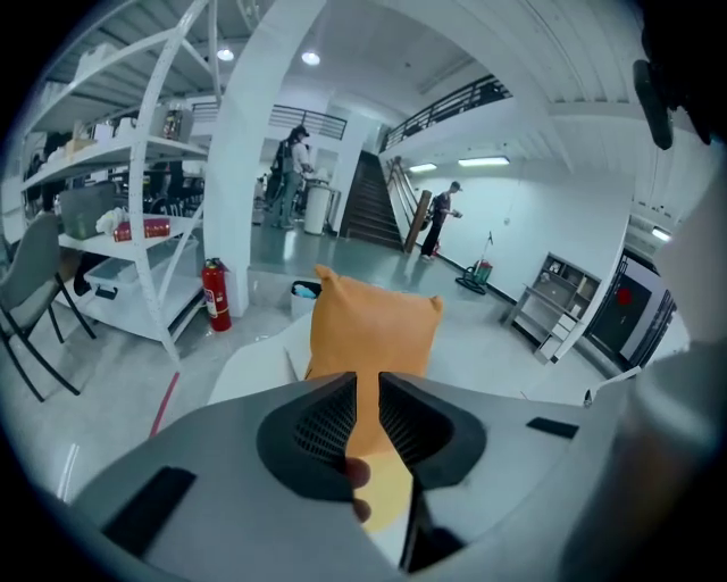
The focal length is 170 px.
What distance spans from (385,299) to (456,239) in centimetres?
405.1

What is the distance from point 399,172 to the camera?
13.271 ft

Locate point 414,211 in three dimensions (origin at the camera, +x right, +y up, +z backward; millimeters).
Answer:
(1001, 1577, -3302)

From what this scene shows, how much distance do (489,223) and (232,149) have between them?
3.921 m

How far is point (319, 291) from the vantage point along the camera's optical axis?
1.209 m

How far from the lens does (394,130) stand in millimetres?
4700

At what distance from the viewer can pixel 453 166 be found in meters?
3.673

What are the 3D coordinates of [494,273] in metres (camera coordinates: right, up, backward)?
(2.405, 0.283, -2.763)

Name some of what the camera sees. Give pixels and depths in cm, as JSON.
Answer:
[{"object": "cushion", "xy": [375, 335], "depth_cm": 35.2}]

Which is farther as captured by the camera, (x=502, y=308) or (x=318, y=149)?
(x=318, y=149)

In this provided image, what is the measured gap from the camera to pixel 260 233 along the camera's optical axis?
6.159 feet

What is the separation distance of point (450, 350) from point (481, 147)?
383.0 cm

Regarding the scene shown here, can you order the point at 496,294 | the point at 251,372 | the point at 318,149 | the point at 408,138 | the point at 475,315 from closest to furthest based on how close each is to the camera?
1. the point at 251,372
2. the point at 475,315
3. the point at 496,294
4. the point at 408,138
5. the point at 318,149

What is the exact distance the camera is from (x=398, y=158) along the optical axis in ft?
13.752

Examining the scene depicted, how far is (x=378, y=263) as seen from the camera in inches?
82.22

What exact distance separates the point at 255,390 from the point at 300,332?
19.2 cm

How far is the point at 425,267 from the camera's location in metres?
2.636

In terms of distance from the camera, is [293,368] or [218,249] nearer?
[293,368]
